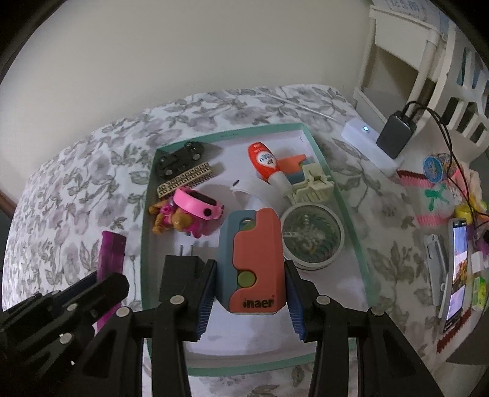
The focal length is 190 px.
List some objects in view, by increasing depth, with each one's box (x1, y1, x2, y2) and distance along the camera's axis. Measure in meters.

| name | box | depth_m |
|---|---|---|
| purple plastic stick | [97, 231, 126, 331] | 0.100 |
| white tray | [141, 124, 370, 376] | 0.157 |
| beige plastic clip | [288, 163, 334, 204] | 0.180 |
| white tape roll | [230, 178, 290, 217] | 0.184 |
| pink toy figure | [149, 200, 207, 239] | 0.195 |
| red glue bottle | [248, 142, 292, 196] | 0.200 |
| black power adapter | [376, 111, 416, 159] | 0.204 |
| black toy car | [156, 141, 204, 181] | 0.232 |
| white power strip | [341, 118, 404, 177] | 0.243 |

